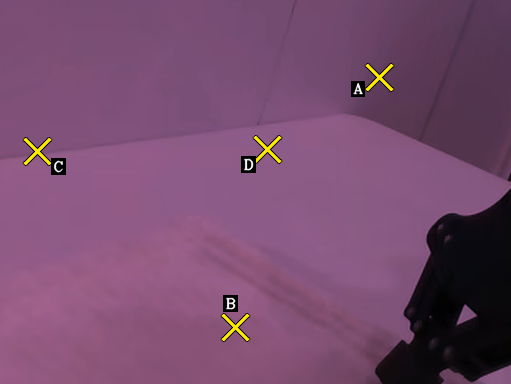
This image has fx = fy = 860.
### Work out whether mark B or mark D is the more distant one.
Mark D

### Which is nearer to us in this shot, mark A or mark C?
Mark C

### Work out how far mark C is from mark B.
About 21.1 centimetres

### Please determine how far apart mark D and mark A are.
About 25.5 centimetres

